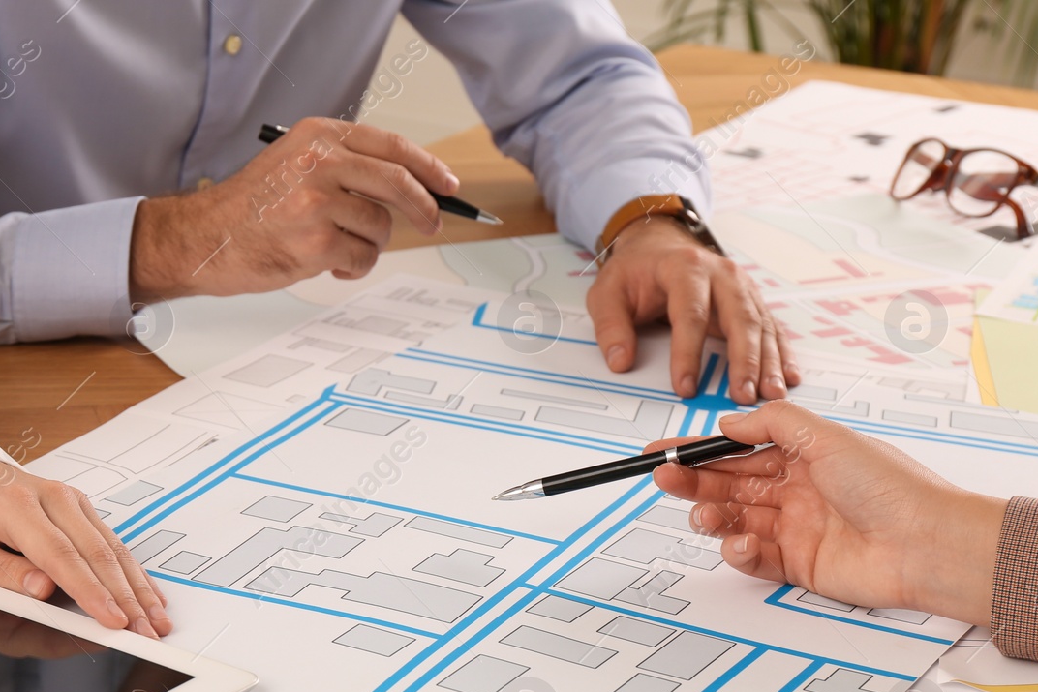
**Question:** Width of the black ballpoint pen near (626, 467) please. Use m. Answer in JSON.
**Answer:** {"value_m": 0.01}

**Question:** What distance separates the eyeglasses from the camera, in m? Answer in JSON.
**Answer:** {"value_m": 1.44}

**Question:** How far does the camera sit from the black ballpoint pen near (626, 467), in m? Answer in JSON.
**Answer:** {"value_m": 0.95}

